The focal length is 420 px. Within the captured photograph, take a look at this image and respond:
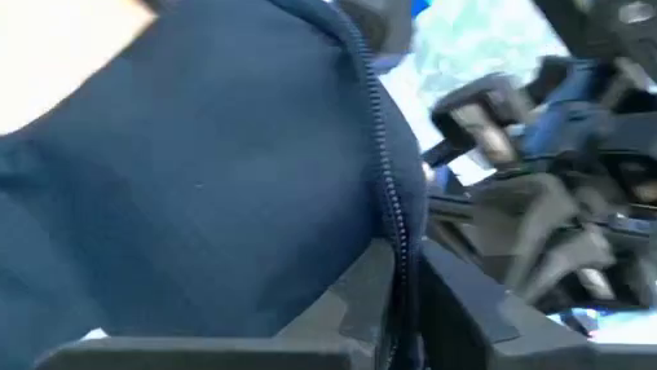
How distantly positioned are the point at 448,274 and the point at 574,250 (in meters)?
0.196

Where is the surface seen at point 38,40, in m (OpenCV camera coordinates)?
(-0.211, -0.105, 0.323)

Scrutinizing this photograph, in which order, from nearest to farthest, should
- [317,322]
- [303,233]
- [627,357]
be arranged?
[627,357] → [317,322] → [303,233]

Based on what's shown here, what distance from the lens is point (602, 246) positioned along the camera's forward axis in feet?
0.780

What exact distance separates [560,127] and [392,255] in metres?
0.222

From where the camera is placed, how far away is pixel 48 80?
1.021 ft

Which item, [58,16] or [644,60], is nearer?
[644,60]

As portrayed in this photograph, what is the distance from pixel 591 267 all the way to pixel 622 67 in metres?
0.132

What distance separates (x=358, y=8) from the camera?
1.116 feet

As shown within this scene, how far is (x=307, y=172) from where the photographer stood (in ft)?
0.457

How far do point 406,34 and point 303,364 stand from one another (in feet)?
1.210

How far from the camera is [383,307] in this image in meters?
0.069

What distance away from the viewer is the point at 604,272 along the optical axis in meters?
0.259

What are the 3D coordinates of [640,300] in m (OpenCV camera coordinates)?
(0.202, 0.075, 0.252)

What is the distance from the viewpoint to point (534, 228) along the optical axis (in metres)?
0.226

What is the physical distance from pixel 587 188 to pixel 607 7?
12.0 centimetres

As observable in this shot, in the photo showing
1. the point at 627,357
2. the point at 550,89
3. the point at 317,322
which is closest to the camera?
the point at 627,357

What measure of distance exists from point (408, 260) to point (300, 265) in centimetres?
4.8

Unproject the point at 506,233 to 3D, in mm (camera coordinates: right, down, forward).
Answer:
(106, 29, 241)

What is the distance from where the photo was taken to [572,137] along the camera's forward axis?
0.247 meters

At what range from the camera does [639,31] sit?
0.250 metres

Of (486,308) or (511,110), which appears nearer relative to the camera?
(486,308)

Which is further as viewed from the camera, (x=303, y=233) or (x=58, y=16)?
(x=58, y=16)
